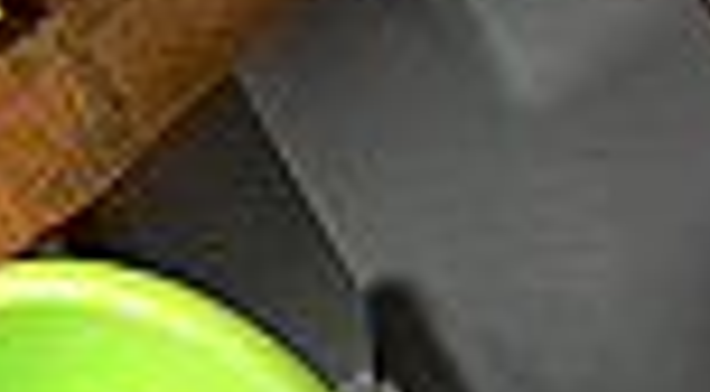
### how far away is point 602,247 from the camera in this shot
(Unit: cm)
42.0

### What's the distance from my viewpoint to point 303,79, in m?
0.499

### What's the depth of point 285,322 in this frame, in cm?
52.3

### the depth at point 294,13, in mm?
504

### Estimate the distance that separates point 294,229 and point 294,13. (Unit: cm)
12.8

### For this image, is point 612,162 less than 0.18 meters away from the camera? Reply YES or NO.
NO

